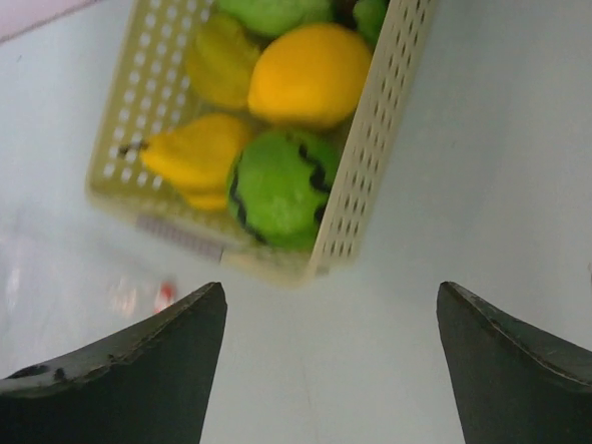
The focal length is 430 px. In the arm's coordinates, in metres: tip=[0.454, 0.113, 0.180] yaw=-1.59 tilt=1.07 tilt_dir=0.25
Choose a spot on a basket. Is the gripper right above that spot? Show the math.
Basket: at (152, 102)
Spot straight below the gripper: (436, 294)
Offset right in the picture ≈ -0.207 m
Offset up in the picture ≈ 0.154 m
Picture right, in the arm's axes = (cos(yaw), sin(yaw)) = (cos(-1.59), sin(-1.59)) = (-0.019, -1.000)
Picture up, in the arm's axes = (-sin(yaw), cos(yaw)) = (1.000, -0.019)
Move = offset right × picture right + offset up × picture up = -0.207 × (-0.019, -1.000) + 0.154 × (1.000, -0.019) = (0.158, 0.204) m
Goal = tip + move = (0.454, 0.113) + (0.158, 0.204) = (0.612, 0.317) m
Length of the move = √(0.158² + 0.204²) = 0.258 m
Lined up (within 0.02 m)? 0.258 ≥ 0.02, so no
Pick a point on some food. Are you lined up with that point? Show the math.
Food: at (285, 167)
Spot straight below the gripper: (436, 294)
Offset right in the picture ≈ -0.073 m
Offset up in the picture ≈ 0.078 m
Picture right, in the arm's axes = (cos(yaw), sin(yaw)) = (cos(-1.59), sin(-1.59)) = (-0.019, -1.000)
Picture up, in the arm's axes = (-sin(yaw), cos(yaw)) = (1.000, -0.019)
Move = offset right × picture right + offset up × picture up = -0.073 × (-0.019, -1.000) + 0.078 × (1.000, -0.019) = (0.079, 0.072) m
Goal = tip + move = (0.454, 0.113) + (0.079, 0.072) = (0.533, 0.185) m
Length of the move = √(0.079² + 0.072²) = 0.107 m
Lined up (within 0.02 m)? 0.107 ≥ 0.02, so no
